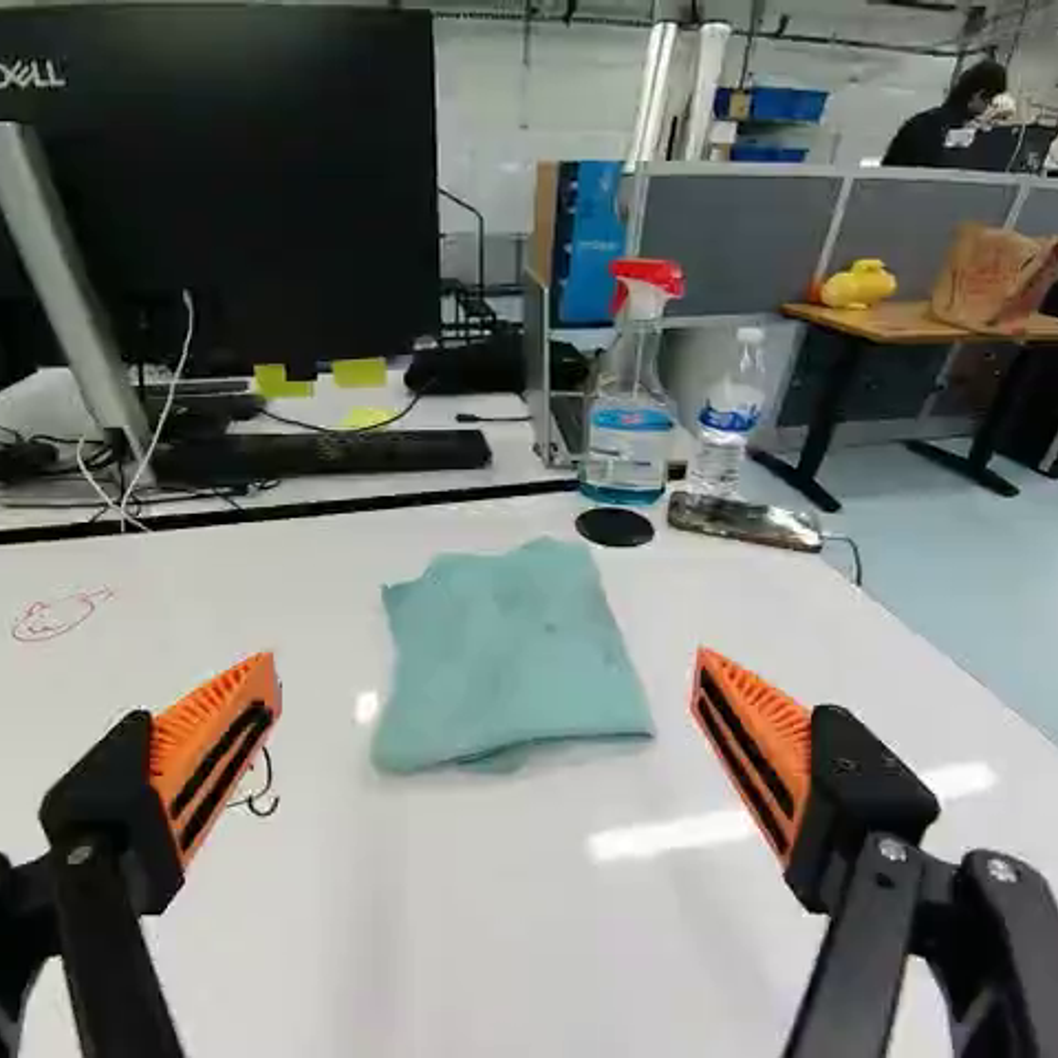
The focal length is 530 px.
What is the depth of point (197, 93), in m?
0.534
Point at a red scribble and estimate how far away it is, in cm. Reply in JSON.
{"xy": [62, 618], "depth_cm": 48.2}
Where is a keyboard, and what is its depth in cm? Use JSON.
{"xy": [331, 455], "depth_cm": 71.5}
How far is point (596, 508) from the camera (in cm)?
64.5
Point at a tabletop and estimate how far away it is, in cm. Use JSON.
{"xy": [393, 924], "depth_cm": 27.2}
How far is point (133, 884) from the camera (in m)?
0.109
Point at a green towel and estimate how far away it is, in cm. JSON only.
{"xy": [514, 649], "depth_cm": 40.6}
